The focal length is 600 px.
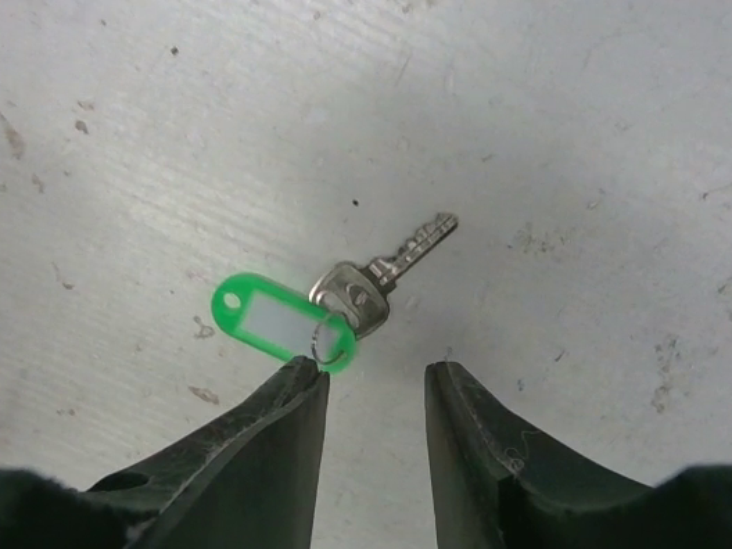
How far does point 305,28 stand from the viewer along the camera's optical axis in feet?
0.565

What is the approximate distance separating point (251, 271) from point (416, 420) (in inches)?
3.03

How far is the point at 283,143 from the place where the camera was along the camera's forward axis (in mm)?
182

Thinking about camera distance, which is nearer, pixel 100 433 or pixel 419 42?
pixel 419 42

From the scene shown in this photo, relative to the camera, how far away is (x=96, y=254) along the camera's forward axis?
19.1 centimetres

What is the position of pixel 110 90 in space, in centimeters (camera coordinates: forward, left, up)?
(17.7, 7.4, 5.3)

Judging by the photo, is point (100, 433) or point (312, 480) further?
point (100, 433)

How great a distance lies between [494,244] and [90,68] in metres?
0.130

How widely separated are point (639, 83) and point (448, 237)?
7.3 centimetres

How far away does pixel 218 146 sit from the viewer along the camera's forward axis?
18.2 centimetres

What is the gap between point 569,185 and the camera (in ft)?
0.610

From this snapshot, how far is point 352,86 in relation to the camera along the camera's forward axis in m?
0.177

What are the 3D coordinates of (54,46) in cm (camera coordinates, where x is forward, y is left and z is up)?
(17.3, 8.8, 6.4)

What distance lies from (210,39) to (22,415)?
0.462 ft

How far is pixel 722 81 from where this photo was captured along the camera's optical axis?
0.177m

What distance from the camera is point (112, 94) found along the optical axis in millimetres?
177

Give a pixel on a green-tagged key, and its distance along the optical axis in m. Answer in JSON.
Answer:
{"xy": [279, 319], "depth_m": 0.198}

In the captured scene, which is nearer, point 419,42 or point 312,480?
point 312,480
